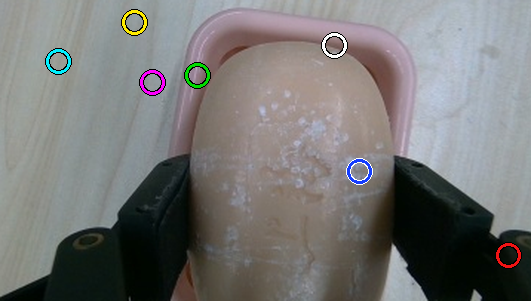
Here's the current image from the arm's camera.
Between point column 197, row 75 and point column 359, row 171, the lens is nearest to point column 359, row 171.
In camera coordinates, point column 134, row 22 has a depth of 6.1 inches.
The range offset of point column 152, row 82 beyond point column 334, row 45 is 1.3 inches.
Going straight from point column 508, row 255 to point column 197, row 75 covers 4.2 inches.
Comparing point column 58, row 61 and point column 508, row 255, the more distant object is point column 58, row 61.
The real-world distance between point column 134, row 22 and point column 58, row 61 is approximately 1.7 inches.
